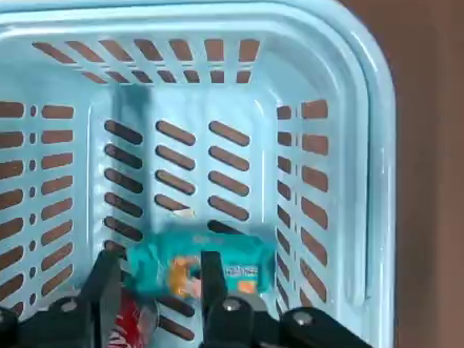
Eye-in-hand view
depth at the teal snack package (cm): 33.7
